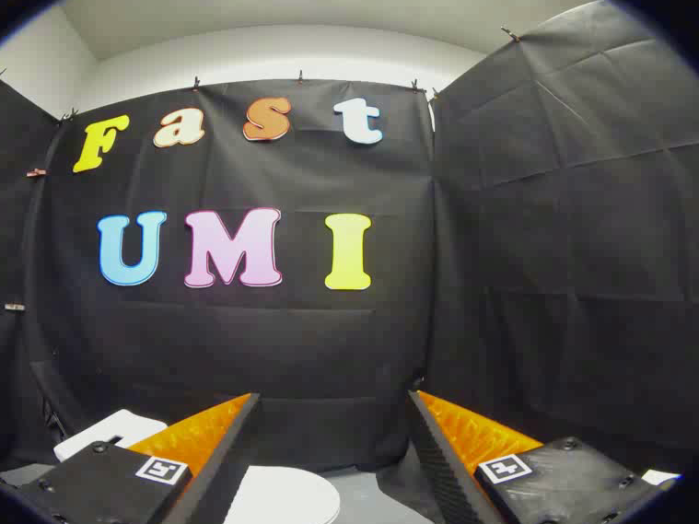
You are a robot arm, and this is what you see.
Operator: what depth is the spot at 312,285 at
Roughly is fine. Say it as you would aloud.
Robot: One hundred seven centimetres
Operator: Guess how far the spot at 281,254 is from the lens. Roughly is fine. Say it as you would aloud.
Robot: One hundred six centimetres
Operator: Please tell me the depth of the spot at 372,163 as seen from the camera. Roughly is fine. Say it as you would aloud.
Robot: One hundred fifteen centimetres
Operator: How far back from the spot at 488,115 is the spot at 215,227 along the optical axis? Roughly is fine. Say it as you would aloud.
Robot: Twenty-three centimetres
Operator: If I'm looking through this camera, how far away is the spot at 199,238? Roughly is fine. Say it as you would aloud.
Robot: One hundred one centimetres
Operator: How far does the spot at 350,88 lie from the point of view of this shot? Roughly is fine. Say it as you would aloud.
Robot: One hundred fifteen centimetres
